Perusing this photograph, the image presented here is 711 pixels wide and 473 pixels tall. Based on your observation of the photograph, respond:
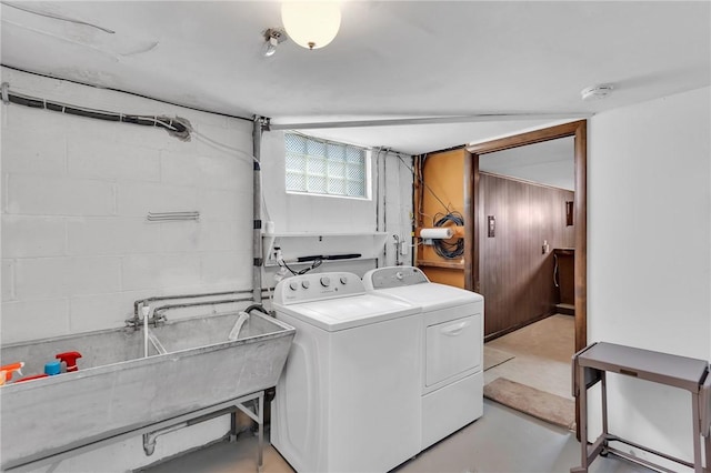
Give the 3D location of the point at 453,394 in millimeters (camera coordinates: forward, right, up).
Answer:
(2373, 690, -1111)

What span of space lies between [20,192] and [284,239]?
1466mm

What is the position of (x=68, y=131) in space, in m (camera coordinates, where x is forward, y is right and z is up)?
(1.78, -1.51, 0.55)

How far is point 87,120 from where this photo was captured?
1.83 meters

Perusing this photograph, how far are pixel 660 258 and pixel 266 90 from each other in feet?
8.27

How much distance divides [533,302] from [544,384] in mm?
2147

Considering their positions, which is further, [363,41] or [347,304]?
[347,304]

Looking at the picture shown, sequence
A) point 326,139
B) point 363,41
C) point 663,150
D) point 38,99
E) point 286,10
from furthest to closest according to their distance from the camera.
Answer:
point 326,139, point 663,150, point 38,99, point 363,41, point 286,10

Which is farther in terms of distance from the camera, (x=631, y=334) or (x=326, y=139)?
(x=326, y=139)

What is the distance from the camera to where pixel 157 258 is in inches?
80.7

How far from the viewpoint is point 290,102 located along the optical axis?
2.06m

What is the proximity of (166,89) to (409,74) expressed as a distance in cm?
134

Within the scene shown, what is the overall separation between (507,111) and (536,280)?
3.56 meters

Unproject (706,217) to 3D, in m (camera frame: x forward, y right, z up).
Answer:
(1.88, 1.95, 0.11)

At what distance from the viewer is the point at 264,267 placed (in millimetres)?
2488

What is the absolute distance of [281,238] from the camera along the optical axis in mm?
2578

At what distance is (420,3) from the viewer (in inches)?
44.8

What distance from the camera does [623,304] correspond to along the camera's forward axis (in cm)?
218

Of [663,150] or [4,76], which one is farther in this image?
[663,150]

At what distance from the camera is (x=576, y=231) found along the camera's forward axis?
7.95 ft

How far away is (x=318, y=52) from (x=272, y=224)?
1295mm

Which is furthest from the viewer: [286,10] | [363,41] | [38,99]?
[38,99]

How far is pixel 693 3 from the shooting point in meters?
1.14
